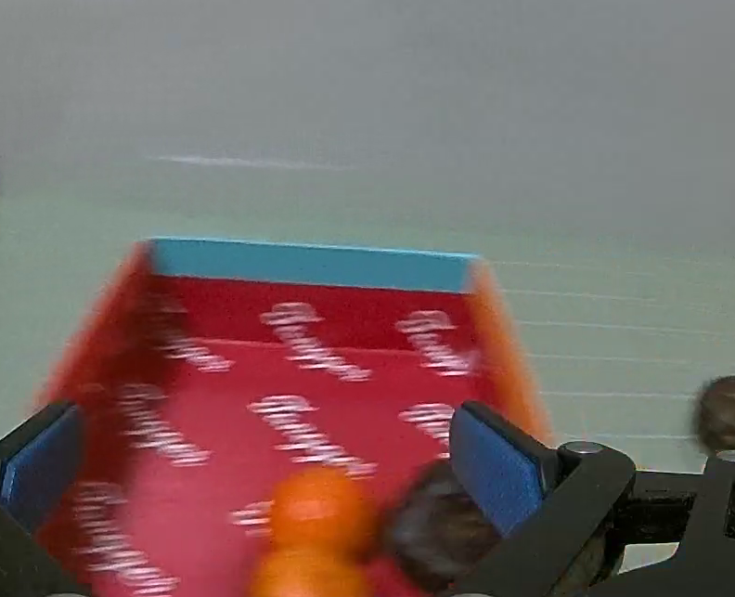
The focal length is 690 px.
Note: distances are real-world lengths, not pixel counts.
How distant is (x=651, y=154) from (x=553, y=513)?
1.658 feet

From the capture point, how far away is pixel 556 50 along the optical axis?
0.491 metres

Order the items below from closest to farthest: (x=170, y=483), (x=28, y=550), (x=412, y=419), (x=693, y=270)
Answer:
(x=28, y=550) < (x=170, y=483) < (x=412, y=419) < (x=693, y=270)

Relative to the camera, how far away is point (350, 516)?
0.716ft

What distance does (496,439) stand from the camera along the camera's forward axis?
0.120 metres

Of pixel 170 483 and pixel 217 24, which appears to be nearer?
pixel 170 483

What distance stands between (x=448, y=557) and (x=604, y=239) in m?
0.403

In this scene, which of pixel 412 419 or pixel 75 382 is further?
pixel 412 419

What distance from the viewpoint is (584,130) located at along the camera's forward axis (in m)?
0.518

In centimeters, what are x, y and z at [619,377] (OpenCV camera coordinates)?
(13.6, 4.4, 35.4)

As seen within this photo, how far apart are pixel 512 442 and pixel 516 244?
0.390 meters

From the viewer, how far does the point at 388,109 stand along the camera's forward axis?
52.0cm

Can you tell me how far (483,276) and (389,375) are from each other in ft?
0.221

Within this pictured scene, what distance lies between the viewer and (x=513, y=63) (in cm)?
49.9

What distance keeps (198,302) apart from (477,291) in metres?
0.138

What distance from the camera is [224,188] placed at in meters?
0.558

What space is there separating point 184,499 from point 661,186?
45.3 centimetres

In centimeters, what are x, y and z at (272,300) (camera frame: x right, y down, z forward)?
(-4.7, 0.1, 34.2)

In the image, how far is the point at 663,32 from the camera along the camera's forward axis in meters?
0.478

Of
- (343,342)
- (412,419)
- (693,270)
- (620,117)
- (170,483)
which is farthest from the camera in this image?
(620,117)

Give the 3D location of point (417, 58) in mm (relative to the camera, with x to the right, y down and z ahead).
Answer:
(41, -180, 500)

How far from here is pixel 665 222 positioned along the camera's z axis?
54.6 cm

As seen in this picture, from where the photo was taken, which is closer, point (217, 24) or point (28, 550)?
point (28, 550)
